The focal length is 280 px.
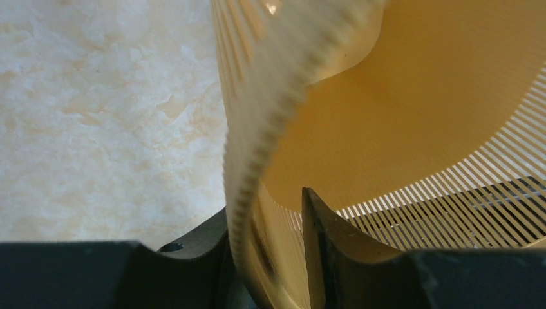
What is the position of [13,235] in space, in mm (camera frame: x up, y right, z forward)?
(-125, -407, 424)

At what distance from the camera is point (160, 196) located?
1.403 feet

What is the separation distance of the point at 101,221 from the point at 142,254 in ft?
1.588

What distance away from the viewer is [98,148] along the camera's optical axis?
1.288 feet

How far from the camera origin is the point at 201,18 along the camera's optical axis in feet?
1.154

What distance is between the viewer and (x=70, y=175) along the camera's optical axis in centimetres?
40.2

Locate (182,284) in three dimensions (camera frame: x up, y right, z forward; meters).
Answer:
(-0.022, -0.016, 0.046)

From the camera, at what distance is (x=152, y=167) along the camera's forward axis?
0.411 meters

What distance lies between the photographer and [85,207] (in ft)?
1.380

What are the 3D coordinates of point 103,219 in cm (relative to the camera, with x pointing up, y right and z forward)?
(-10.2, -27.2, 43.1)

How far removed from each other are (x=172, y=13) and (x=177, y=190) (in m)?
0.246

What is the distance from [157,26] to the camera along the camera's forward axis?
1.146ft

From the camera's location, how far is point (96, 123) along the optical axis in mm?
381

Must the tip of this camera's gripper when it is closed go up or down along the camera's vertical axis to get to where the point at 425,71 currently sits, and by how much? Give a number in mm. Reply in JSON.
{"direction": "up", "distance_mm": 102}

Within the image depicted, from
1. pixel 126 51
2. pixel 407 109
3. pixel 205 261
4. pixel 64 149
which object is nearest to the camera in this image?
pixel 205 261

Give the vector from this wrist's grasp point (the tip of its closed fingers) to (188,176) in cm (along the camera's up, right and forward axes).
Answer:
(-1.4, -13.6, 27.3)

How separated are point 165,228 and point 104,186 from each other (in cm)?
11.2

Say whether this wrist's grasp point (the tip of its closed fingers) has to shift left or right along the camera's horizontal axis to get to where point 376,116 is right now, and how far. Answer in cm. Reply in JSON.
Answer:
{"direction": "right", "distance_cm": 10.3}

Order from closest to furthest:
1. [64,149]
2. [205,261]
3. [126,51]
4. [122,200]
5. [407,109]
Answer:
[205,261]
[407,109]
[126,51]
[64,149]
[122,200]

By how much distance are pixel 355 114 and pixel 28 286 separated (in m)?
0.284

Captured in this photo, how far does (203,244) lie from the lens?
7.2cm

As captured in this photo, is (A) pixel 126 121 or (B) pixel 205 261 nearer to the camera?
(B) pixel 205 261

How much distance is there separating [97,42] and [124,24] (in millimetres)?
42

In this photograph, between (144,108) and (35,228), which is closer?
(144,108)

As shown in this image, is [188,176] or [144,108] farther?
[188,176]

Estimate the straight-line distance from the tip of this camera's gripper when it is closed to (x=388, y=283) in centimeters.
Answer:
11.4

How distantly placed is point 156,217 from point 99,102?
0.190 metres
